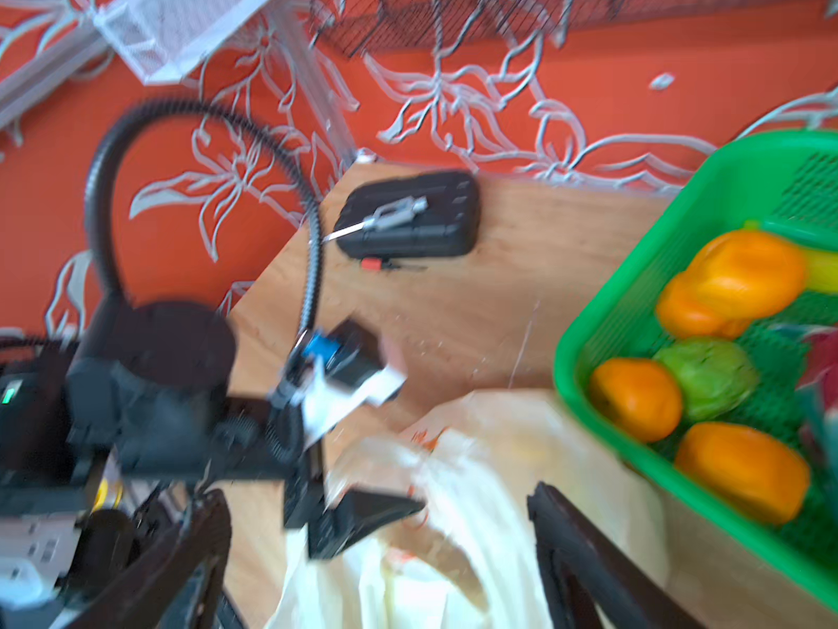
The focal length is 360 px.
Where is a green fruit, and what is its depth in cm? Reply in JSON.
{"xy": [715, 372], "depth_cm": 30.4}
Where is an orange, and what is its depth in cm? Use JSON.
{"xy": [634, 392], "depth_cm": 31.8}
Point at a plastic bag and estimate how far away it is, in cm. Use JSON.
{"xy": [448, 568], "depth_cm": 35.6}
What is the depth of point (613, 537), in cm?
23.0
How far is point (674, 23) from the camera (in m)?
0.387
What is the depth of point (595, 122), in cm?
50.9
